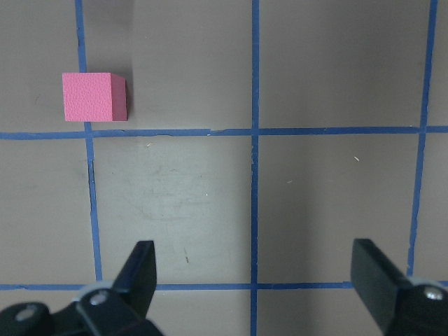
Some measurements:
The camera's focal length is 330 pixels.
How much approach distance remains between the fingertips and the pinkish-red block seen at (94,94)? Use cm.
It's 26.3 cm.
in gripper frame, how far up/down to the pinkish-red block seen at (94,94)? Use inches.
Go 3.0 in up.
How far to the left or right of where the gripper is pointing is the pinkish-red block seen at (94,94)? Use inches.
It's 7.3 in to the left.
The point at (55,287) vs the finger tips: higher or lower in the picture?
The point at (55,287) is lower in the picture.
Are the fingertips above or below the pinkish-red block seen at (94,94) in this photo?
The fingertips appear below the pinkish-red block seen at (94,94) in the photo.
